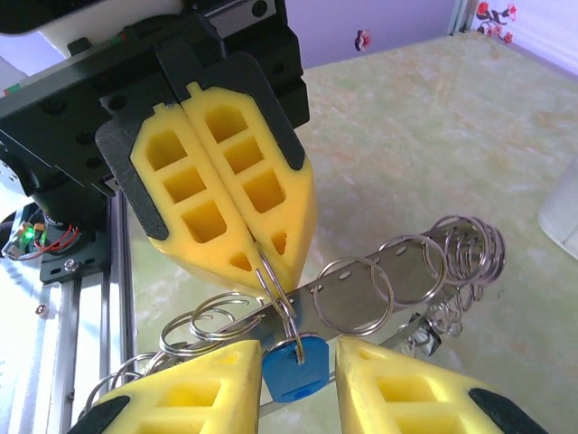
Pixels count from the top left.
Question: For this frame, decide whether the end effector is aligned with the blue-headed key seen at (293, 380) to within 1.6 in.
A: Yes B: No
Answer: A: Yes

